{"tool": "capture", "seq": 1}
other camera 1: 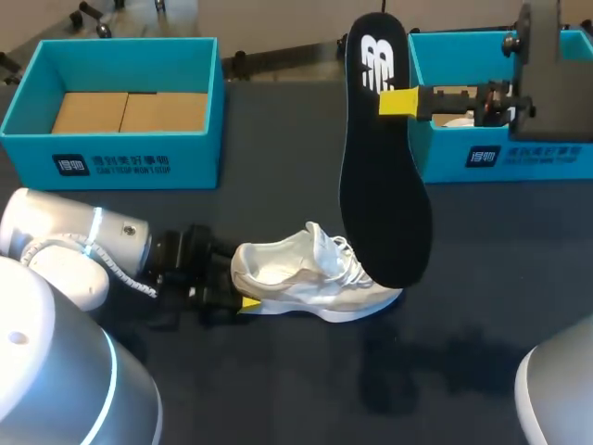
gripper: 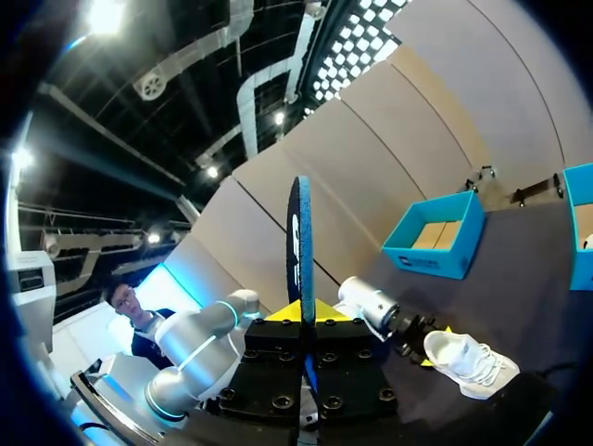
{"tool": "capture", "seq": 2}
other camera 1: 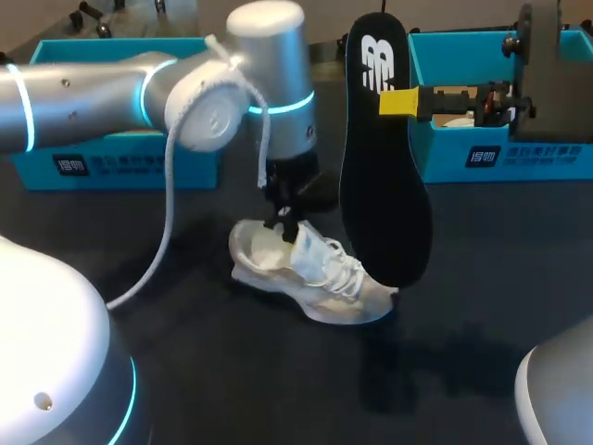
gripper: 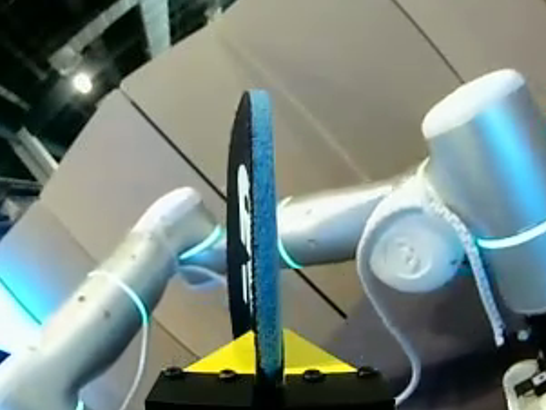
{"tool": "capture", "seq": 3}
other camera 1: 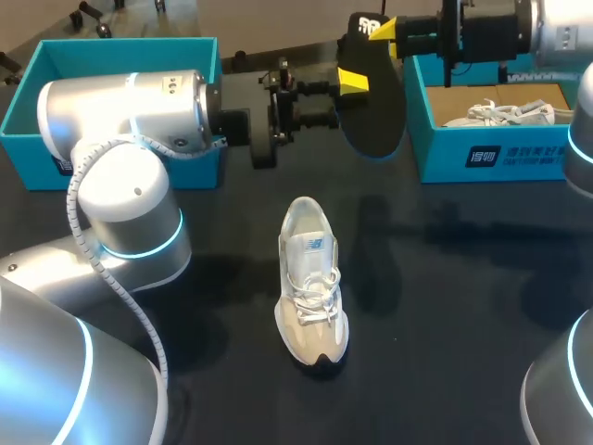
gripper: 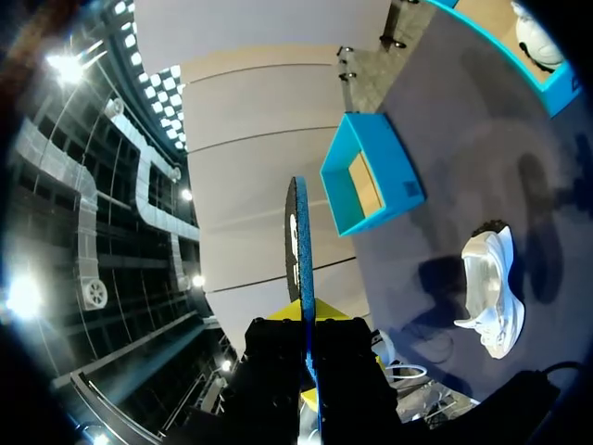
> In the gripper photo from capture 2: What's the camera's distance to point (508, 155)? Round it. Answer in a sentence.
The camera is 0.2 metres from point (508, 155).
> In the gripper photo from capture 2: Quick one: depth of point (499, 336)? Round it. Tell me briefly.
Somewhere near 0.3 metres.
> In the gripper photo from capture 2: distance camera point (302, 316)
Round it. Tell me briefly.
About 1.8 metres.
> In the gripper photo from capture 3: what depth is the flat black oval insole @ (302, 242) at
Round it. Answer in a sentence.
I'd say 0.1 metres.
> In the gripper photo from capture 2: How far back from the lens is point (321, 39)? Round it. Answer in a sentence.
I'd say 1.9 metres.
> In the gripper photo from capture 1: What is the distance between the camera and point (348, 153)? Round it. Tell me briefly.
Around 1.9 metres.
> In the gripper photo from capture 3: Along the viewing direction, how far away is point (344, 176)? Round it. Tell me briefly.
0.8 metres.
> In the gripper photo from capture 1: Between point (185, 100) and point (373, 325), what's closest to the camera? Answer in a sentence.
Point (373, 325) sits closer.
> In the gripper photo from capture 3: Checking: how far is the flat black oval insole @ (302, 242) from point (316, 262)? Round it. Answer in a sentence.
The distance is about 1.7 metres.
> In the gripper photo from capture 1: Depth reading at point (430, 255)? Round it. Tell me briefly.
Looks like 0.5 metres.
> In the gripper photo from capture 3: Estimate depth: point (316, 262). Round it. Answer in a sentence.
It's 1.8 metres away.
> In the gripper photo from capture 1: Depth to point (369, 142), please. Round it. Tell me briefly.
Roughly 1.9 metres.
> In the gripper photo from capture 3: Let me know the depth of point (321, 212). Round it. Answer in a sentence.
It's 2.0 metres away.
